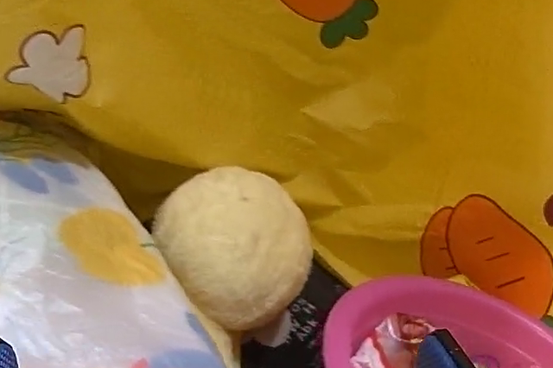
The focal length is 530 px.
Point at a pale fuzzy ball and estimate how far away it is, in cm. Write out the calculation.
Location: (231, 232)
Opposite edges: (187, 181), (286, 306)
Size in the image = sqrt((286 - 187)**2 + (306 - 181)**2) = 159 px
Actual size ~ 13.6 cm
Distance from the camera = focal length * actual size / size in the image = 530 * 13.6 / 159 = 45.3 cm
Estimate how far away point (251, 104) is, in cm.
53.3
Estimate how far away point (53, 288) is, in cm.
31.0
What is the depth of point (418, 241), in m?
0.530
